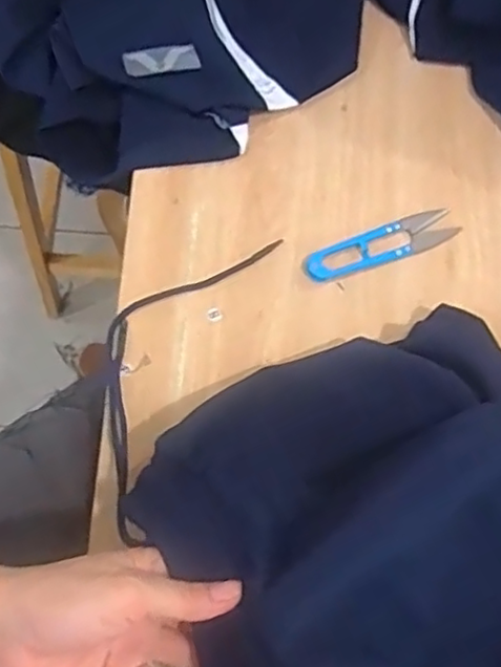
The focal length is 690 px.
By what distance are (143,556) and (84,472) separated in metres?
0.159

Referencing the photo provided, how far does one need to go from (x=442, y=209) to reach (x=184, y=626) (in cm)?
35.5

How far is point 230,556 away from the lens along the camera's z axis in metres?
0.335

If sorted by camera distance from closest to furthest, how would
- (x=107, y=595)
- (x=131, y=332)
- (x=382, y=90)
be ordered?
(x=107, y=595) → (x=131, y=332) → (x=382, y=90)

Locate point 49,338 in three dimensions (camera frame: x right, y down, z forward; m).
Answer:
(-0.383, 0.010, 1.318)

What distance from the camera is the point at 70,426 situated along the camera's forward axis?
519mm

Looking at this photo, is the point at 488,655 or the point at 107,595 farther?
the point at 488,655

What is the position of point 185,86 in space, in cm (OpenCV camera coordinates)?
(-5.0, -18.8, 54.0)

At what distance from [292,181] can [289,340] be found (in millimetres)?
127

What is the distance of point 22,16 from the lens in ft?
1.871

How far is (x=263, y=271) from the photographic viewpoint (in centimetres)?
51.4

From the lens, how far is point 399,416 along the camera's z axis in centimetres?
40.6

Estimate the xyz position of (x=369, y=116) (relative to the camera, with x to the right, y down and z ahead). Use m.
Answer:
(0.094, -0.171, 0.556)

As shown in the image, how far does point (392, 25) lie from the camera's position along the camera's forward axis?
57.2cm

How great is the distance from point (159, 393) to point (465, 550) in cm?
22.9

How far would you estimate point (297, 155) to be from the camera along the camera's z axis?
545 mm

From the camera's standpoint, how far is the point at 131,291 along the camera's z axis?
1.653 ft

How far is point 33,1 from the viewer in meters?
0.560

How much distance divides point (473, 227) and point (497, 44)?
0.467 feet

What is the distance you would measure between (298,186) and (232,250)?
0.075 metres

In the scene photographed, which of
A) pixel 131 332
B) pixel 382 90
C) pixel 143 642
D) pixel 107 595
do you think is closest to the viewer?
pixel 107 595

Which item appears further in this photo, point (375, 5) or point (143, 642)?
point (375, 5)

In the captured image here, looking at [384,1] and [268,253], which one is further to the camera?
[384,1]
